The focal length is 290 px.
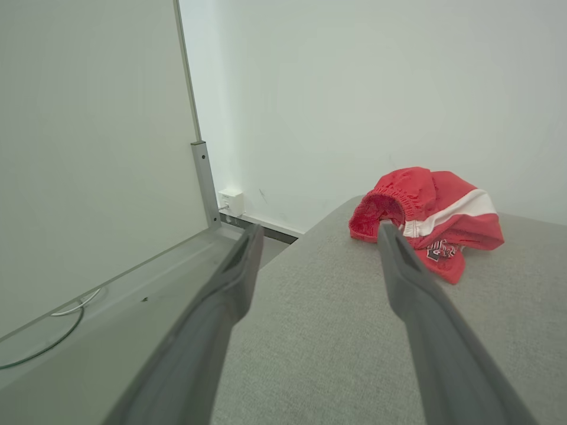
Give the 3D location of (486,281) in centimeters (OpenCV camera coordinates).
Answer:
(23.0, 7.8, 29.3)

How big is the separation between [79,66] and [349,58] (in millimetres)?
632

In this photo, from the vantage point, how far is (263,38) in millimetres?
837

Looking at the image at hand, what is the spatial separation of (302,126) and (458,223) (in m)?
0.617

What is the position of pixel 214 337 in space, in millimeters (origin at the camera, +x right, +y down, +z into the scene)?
(-17, 31, 71)

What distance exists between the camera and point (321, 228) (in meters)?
0.473

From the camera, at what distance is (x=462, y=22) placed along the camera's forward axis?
54.3cm

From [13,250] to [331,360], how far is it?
2.523 ft

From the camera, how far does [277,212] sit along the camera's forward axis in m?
1.025

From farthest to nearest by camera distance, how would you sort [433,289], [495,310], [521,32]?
[521,32]
[495,310]
[433,289]

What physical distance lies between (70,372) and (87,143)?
55.6cm

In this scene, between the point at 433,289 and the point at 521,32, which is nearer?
the point at 433,289

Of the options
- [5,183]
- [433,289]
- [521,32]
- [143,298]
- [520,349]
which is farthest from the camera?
[143,298]

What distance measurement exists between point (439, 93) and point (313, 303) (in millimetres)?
570

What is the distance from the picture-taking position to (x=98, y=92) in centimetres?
73.7

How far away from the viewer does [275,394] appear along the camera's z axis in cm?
22.2

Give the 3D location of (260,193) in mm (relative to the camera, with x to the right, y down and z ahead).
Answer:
(-80, -66, 1046)

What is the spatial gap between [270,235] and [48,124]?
2.187ft

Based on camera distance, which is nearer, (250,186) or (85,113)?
(85,113)

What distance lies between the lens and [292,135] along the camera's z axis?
0.884 metres

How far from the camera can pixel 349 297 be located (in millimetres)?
310

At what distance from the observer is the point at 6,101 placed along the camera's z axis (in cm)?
61.8

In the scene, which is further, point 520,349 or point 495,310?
point 495,310
